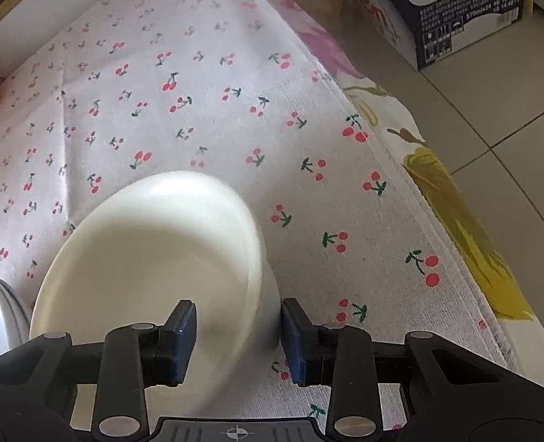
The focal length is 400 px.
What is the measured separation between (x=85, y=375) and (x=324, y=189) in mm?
137

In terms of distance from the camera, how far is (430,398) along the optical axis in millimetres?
64

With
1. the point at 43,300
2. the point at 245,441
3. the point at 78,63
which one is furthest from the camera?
the point at 78,63

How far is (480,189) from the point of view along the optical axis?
0.463 meters

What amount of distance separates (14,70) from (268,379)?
1.613 ft

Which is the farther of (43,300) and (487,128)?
(487,128)

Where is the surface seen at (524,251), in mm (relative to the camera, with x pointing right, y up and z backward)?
(307, -38, -415)

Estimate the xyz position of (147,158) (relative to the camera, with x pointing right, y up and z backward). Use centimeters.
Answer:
(-7.9, 4.0, -24.4)

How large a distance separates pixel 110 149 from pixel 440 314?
231mm

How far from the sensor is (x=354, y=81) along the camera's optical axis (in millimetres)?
212

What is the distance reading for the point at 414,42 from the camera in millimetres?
509

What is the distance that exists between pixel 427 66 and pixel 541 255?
324mm

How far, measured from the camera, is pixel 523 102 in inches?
18.77

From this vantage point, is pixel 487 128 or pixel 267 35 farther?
pixel 487 128

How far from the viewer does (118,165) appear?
0.828ft

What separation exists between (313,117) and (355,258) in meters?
0.080

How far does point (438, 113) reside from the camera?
523 mm

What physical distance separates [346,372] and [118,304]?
0.383ft

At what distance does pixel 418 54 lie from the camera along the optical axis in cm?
52.7

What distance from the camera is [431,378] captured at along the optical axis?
69 millimetres

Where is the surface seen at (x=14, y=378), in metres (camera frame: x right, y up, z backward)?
(-0.050, -0.032, -0.063)

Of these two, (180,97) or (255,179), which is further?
(180,97)

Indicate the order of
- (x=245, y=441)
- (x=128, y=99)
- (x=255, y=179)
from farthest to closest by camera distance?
(x=128, y=99) → (x=255, y=179) → (x=245, y=441)
